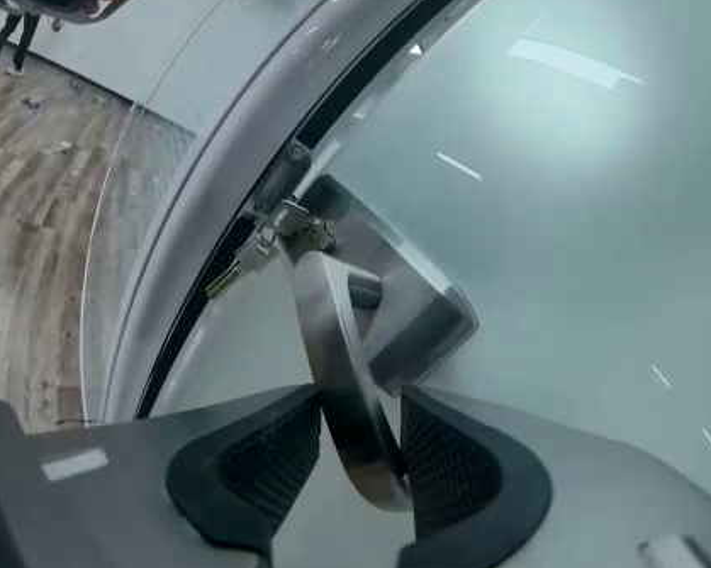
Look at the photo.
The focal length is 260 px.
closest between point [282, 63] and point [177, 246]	Point [282, 63]
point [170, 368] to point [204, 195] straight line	21.8 centimeters
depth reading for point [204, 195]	17.0 centimeters
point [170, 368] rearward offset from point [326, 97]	10.9 centimeters
